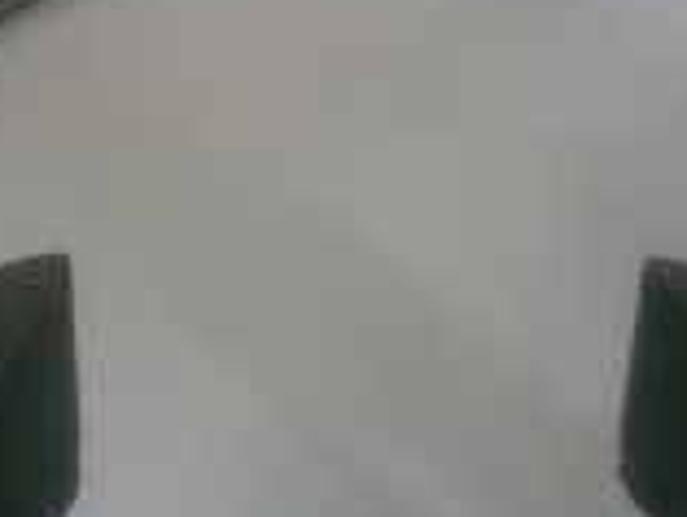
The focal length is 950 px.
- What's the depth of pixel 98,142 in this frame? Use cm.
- Roughly 20.7 centimetres
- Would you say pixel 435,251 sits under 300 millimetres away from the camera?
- Yes
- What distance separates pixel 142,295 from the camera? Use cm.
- Roughly 19.2 centimetres
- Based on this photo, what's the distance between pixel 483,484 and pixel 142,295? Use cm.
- Roughly 7.6 centimetres
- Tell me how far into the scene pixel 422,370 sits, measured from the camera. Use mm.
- Roughly 182 millimetres
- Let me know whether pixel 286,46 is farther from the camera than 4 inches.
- Yes
